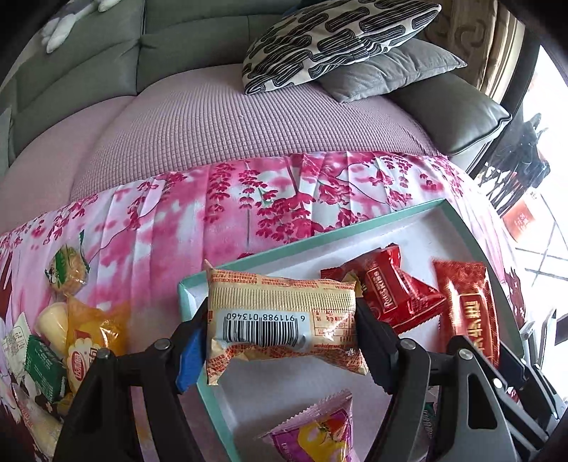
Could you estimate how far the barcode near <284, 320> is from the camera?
approx. 8.2 cm
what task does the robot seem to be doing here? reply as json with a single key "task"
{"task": "moving wrapped snacks into or out of a tray"}
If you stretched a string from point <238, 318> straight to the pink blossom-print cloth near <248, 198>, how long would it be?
approx. 14.8 cm
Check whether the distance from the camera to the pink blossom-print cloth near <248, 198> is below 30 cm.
yes
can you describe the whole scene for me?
a black gripper is holding a shiny wrapped package with a barcode over a pale tray with a green rim. the tray has a few other colorful wrapped items in it and sits on a pink and white floral cloth, with more packets off to the left. behind the table there's a grey and pinkish sofa with cushions.
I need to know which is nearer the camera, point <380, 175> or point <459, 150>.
point <380, 175>
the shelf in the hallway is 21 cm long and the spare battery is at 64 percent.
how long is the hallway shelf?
the hallway shelf is 21 cm long.
